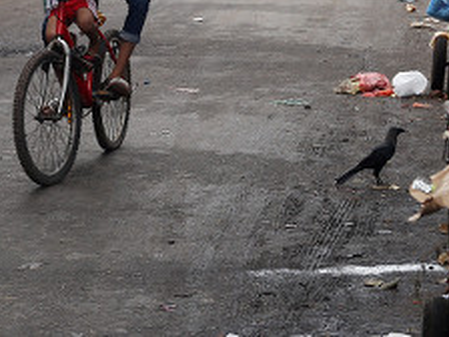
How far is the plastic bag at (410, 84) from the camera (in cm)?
968.8
